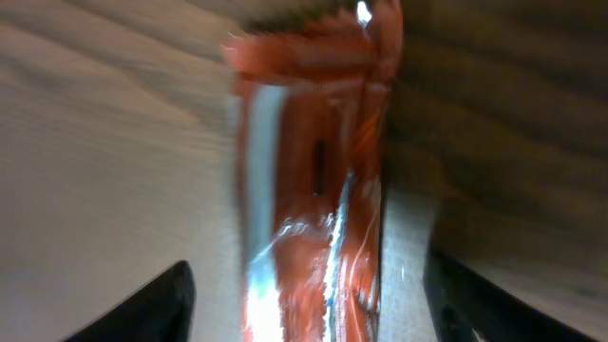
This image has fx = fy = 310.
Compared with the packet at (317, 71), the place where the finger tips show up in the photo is lower.
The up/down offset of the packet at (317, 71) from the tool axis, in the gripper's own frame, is 6 cm up.
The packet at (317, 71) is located 6 cm from the end effector's fingertips.
